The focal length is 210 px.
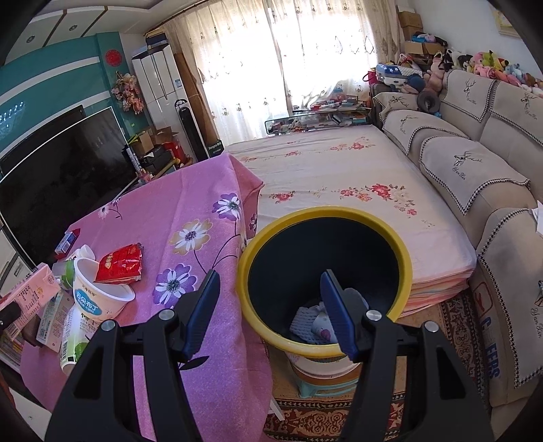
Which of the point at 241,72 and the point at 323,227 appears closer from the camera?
the point at 323,227

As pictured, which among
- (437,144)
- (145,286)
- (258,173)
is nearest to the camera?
(145,286)

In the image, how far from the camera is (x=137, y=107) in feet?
5.861

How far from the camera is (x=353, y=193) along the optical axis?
1118 millimetres

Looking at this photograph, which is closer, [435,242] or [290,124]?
[435,242]

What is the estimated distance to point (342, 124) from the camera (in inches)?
81.37

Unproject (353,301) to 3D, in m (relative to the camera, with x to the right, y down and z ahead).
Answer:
(0.038, 0.036, 0.085)

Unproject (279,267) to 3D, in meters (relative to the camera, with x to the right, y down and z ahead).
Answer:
(0.017, 0.079, 0.361)

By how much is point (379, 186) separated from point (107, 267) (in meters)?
1.290

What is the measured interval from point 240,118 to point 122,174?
166.0 centimetres

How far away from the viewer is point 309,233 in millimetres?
350

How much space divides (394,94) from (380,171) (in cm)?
96.9

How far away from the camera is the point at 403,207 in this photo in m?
0.931

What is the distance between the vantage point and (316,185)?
127.4 cm

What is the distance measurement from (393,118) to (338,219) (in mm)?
1679

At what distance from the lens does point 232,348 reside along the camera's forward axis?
158 millimetres

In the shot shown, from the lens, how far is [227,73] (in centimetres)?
215.0

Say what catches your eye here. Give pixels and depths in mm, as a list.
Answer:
- red foil packet (120, 260): 227 mm
